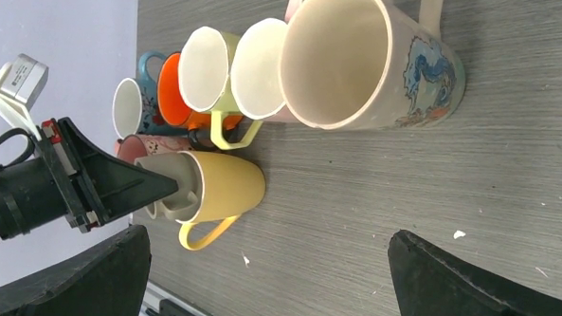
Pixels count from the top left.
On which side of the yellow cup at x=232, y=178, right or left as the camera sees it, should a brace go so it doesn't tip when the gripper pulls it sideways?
right
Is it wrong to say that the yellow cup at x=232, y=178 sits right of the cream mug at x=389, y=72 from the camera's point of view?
yes
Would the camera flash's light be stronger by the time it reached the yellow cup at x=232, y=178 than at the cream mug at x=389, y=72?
no
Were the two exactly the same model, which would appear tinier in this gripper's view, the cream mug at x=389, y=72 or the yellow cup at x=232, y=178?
the yellow cup
